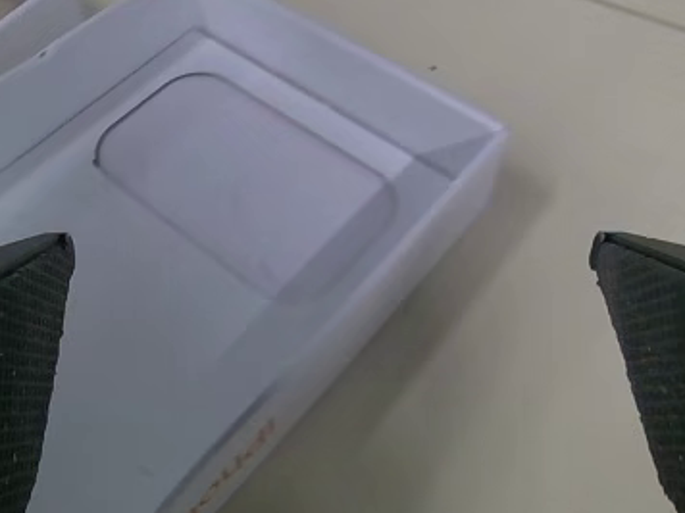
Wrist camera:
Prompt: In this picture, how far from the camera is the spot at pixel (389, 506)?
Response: The camera is 15.6 cm from the spot at pixel (389, 506).

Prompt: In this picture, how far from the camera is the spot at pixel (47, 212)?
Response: The camera is 19.3 cm from the spot at pixel (47, 212).

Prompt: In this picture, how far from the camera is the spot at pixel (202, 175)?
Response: The camera is 20.3 cm from the spot at pixel (202, 175).

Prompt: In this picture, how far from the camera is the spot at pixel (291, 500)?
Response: The camera is 15.4 cm from the spot at pixel (291, 500).

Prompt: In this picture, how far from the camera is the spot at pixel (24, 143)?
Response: The camera is 20.0 cm from the spot at pixel (24, 143).

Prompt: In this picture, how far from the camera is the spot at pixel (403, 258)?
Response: The camera is 16.8 cm from the spot at pixel (403, 258).

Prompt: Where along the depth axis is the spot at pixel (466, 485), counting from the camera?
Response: Close to 15.8 cm.

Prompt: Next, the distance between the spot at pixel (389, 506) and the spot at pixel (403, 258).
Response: Looks like 5.1 cm.

